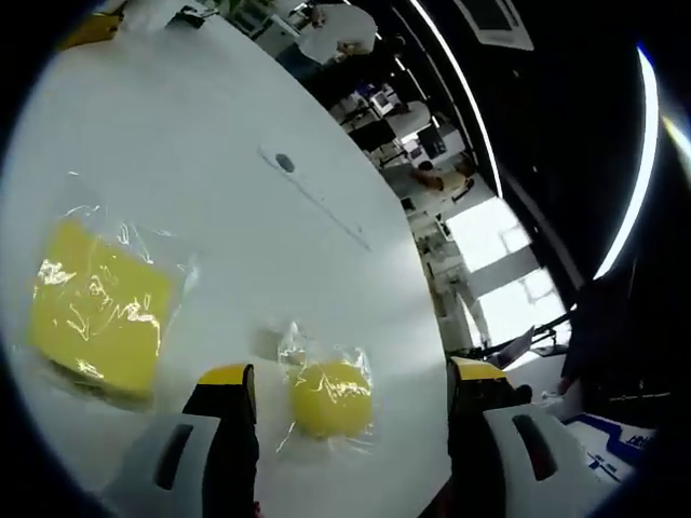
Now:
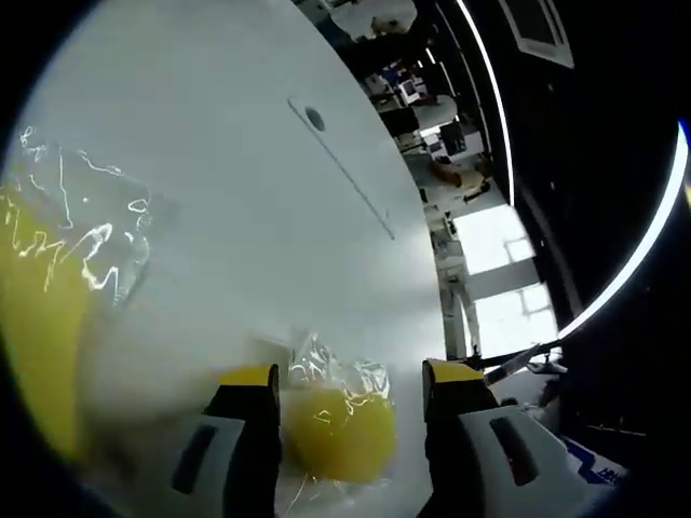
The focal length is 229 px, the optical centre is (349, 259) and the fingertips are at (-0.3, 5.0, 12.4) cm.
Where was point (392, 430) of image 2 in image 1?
[372, 398]
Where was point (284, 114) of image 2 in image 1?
[257, 164]
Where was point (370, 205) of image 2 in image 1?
[345, 226]
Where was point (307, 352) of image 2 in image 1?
[291, 338]
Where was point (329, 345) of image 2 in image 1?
[310, 331]
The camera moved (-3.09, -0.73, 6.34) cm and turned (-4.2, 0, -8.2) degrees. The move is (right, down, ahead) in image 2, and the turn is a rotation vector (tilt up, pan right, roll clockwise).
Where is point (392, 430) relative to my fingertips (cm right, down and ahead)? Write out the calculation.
In image 1: (372, 398)
Lens distortion: too large to triangulate
Depth by eye: about 14.3 cm
Right of the camera: about 3.4 cm
Down from the camera: about 13.7 cm
From the fingertips = (right, down, depth) - fingertips = (3.4, 13.7, 14.3) - (-0.3, 5.0, 12.4) = (3.7, 8.7, 1.9) cm
Would closing now pinch that exact spot? no
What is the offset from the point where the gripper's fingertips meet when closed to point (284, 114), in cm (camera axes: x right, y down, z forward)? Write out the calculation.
In image 1: (257, 164)
Lens distortion: too large to triangulate
Depth by eye: about 19.9 cm
Right of the camera: about -6.9 cm
Down from the camera: about -15.2 cm
From the fingertips = (right, down, depth) - fingertips = (-6.9, -15.2, 19.9) - (-0.3, 5.0, 12.4) = (-6.6, -20.2, 7.5) cm
Would closing now pinch that exact spot? no
